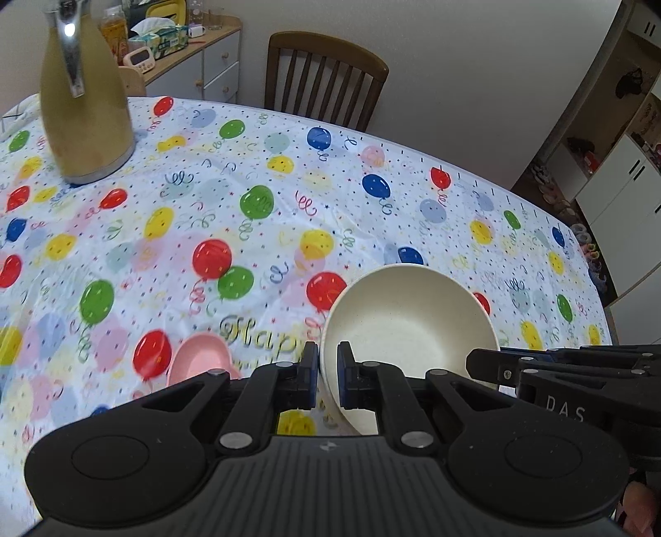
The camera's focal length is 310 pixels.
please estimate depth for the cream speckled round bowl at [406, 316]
Around 7.7 in
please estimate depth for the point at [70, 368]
Around 8.4 in
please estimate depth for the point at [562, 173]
Around 81.0 in
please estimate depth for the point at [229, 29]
Around 29.6 in
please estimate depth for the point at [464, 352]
Around 7.1 in
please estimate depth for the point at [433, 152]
Around 44.6 in
